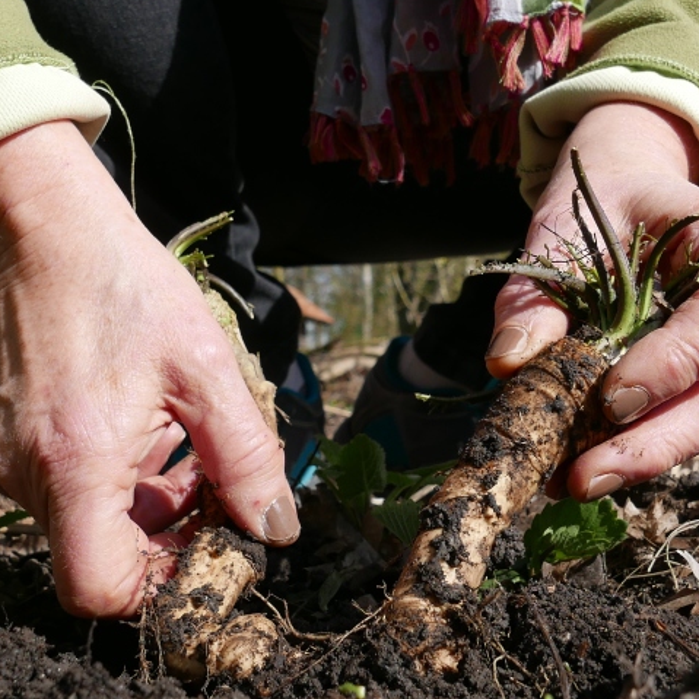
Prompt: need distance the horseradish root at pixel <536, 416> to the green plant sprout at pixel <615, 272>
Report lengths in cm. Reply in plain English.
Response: Around 6.4 centimetres.

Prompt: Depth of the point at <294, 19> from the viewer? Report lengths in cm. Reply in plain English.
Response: Looks like 77.7 centimetres.

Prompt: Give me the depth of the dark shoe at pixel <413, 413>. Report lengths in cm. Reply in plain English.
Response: It's 80.2 centimetres away.

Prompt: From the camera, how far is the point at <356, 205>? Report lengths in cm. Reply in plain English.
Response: Somewhere near 83.0 centimetres.

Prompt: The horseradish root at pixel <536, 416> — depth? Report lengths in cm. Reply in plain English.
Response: 46.3 centimetres, roughly.

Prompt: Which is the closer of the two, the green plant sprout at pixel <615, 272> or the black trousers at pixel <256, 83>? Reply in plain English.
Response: The green plant sprout, by the look of it.

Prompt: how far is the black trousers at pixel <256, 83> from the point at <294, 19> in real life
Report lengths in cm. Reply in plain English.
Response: Close to 4.5 centimetres.

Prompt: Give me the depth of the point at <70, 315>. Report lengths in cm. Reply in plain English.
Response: 42.8 centimetres or so.

